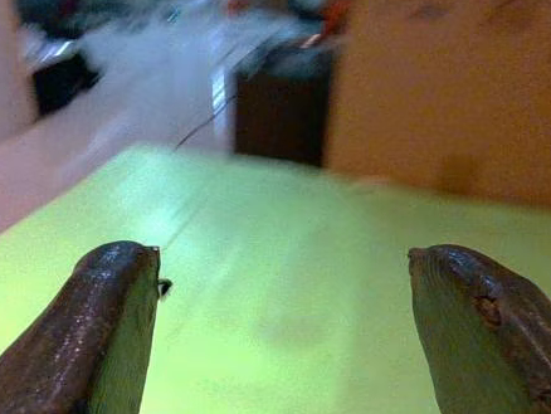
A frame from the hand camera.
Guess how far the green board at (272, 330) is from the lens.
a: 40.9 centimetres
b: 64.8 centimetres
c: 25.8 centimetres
a: 40.9 centimetres
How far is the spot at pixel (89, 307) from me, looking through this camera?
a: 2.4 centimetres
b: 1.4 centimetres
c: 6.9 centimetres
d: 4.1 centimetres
c: 6.9 centimetres
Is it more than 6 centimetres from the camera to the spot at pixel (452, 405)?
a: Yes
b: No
a: Yes
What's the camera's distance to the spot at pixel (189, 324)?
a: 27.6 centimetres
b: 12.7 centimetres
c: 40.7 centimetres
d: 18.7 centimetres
c: 40.7 centimetres
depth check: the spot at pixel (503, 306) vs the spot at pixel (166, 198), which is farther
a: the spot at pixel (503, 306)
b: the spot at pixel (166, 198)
b: the spot at pixel (166, 198)
